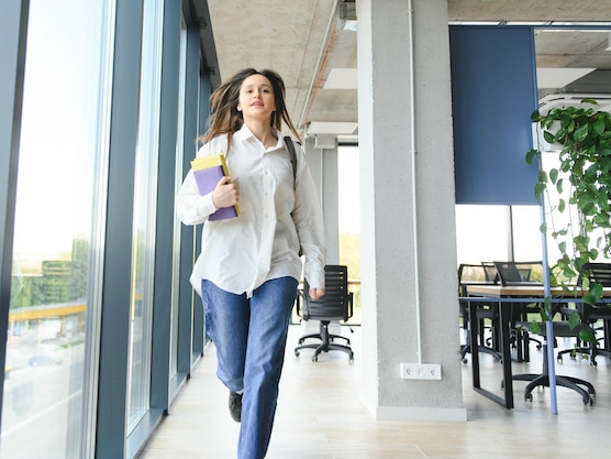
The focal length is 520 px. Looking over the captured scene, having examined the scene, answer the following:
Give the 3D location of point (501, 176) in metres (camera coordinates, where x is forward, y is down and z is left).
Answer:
(3.43, -0.35, -1.29)

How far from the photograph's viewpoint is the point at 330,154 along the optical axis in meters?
9.04

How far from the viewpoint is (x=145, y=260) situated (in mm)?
2838

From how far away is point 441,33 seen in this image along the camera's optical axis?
3302 millimetres

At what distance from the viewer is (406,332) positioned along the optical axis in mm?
3087

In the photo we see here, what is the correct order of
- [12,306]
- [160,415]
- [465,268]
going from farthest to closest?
[465,268] → [160,415] → [12,306]

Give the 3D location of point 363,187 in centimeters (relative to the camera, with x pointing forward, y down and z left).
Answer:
(345, -28, -38)

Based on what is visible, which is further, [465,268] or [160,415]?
[465,268]

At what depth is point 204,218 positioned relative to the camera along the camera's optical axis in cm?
177

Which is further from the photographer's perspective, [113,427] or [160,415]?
[160,415]

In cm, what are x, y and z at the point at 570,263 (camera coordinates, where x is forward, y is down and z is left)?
(346, 23, -176)

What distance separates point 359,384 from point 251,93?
9.06 ft

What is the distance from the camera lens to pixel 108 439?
1.90 metres

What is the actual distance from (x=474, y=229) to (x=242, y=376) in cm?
769

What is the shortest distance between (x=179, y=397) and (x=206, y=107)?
9.59ft

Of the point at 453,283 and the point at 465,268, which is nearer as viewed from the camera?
the point at 453,283

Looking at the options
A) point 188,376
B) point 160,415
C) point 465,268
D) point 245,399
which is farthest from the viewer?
point 465,268

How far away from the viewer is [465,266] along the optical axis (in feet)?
22.2

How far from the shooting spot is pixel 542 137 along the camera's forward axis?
3450 mm

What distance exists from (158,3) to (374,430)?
270cm

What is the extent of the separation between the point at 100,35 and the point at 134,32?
0.47 feet

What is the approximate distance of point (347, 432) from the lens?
271 cm

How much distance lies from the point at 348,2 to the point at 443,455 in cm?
334
